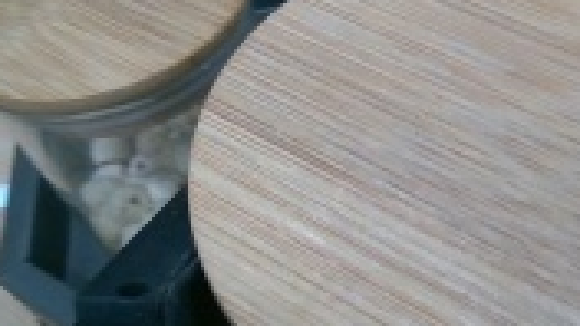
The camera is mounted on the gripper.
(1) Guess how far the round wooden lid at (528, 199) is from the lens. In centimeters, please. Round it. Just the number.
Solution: 6
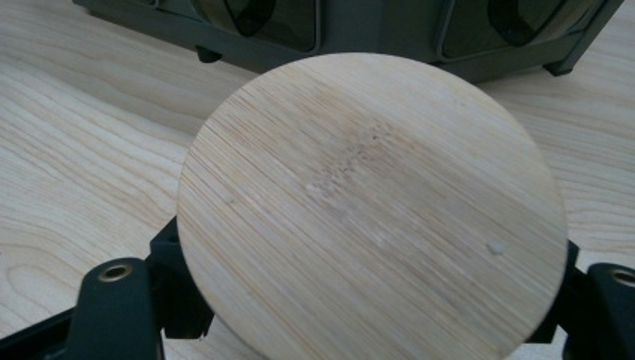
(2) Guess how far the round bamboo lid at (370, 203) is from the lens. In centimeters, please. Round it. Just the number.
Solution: 7
